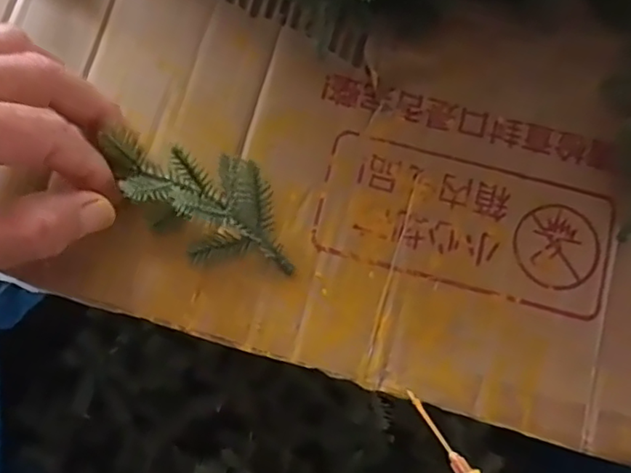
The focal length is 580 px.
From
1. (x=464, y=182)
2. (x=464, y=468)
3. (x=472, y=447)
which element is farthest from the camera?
(x=472, y=447)

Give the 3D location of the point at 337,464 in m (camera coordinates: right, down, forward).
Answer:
(0.012, 0.141, 0.365)

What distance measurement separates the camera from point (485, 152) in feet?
0.875

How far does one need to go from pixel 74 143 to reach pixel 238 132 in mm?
77

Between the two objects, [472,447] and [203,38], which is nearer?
[203,38]

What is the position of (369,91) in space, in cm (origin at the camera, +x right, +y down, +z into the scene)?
(2.3, -6.4, 26.6)

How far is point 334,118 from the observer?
0.263m

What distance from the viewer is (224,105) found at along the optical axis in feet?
0.844

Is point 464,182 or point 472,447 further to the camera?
point 472,447

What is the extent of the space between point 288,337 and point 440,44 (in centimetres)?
14.7

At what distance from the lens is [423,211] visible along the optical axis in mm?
260

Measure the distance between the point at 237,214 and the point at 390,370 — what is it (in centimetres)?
8.8

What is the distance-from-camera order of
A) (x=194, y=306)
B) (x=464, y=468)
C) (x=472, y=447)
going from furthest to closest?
(x=472, y=447)
(x=194, y=306)
(x=464, y=468)

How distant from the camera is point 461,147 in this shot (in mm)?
267

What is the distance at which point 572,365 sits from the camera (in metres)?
0.256

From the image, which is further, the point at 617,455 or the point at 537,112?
the point at 537,112

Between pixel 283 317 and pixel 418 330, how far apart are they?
0.181 feet

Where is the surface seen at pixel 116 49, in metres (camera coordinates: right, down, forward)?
(-0.090, -0.085, 0.255)

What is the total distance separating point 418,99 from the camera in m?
0.268

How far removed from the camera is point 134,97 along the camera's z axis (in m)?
0.252

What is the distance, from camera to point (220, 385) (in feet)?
1.283

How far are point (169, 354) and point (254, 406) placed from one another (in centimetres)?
6.7
